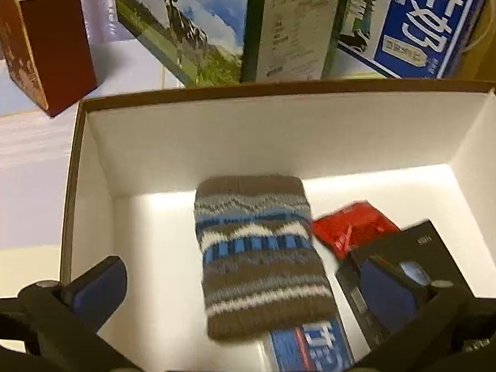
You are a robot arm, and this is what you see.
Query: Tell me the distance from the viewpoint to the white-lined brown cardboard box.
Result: The estimated depth of the white-lined brown cardboard box from the camera is 0.320m.
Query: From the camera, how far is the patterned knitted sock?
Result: The patterned knitted sock has a depth from the camera of 0.275m.
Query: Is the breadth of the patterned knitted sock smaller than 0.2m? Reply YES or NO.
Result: YES
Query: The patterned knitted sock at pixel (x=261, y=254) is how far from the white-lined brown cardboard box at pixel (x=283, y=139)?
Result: The vector from the white-lined brown cardboard box to the patterned knitted sock has a length of 0.095m.
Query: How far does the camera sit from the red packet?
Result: The red packet lies at roughly 0.307m from the camera.
